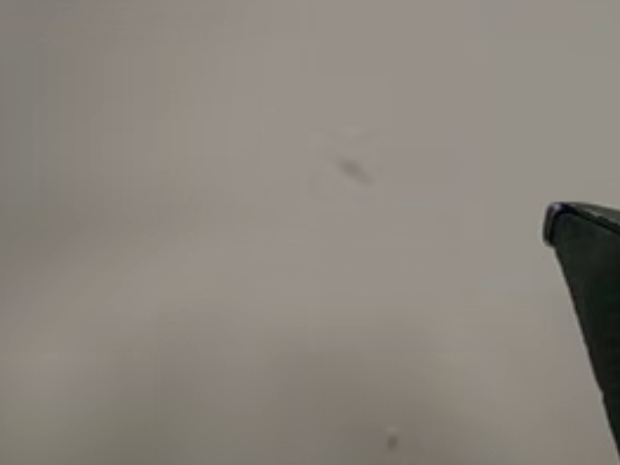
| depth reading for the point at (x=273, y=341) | 14.9 centimetres |
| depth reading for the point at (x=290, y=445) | 13.5 centimetres |
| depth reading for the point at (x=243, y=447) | 13.5 centimetres |
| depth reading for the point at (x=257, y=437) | 13.6 centimetres |
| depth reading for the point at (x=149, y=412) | 13.7 centimetres |
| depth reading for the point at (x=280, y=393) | 14.2 centimetres |
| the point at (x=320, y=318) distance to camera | 15.3 centimetres |
